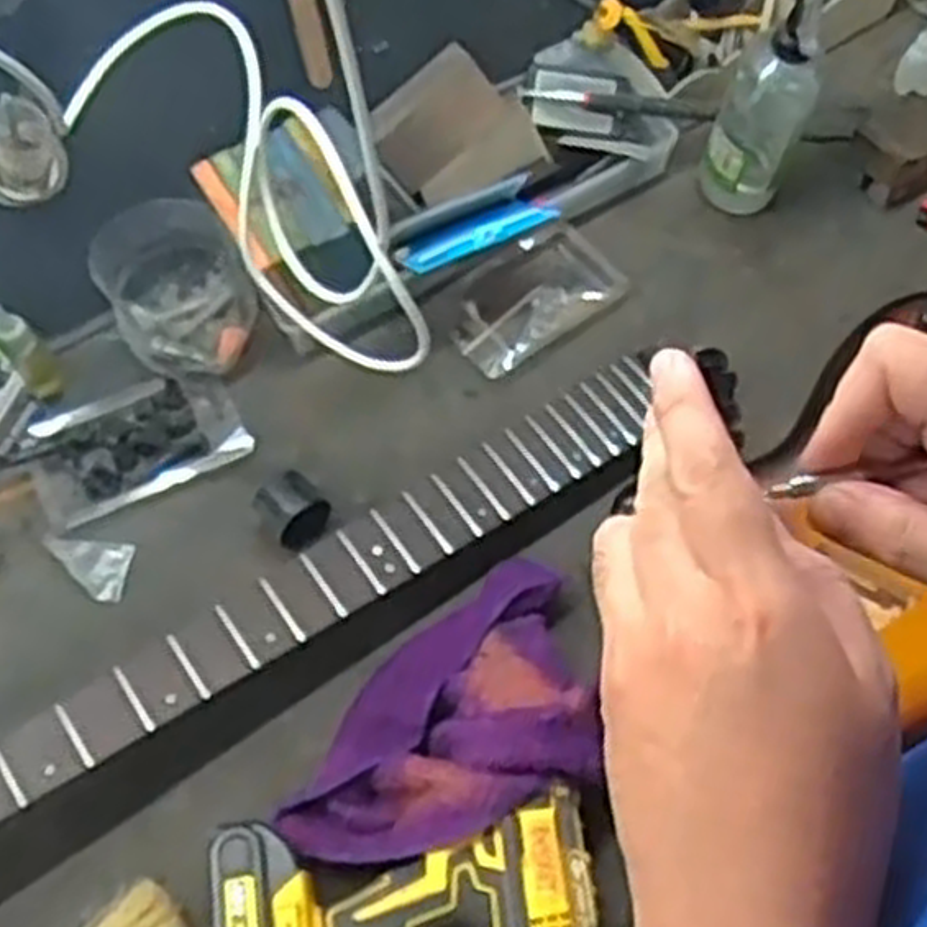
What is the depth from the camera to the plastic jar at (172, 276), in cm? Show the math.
Edges: (172, 197), (173, 376)
True size across the view: about 12.5 cm
Apparent size = sqrt((173 - 172)^2 + (376 - 197)^2) = 179 px
Focal length: about 1250 px
Depth = focal length * true size / apparent size = 1250 * 12.5 / 179 = 87.3 cm
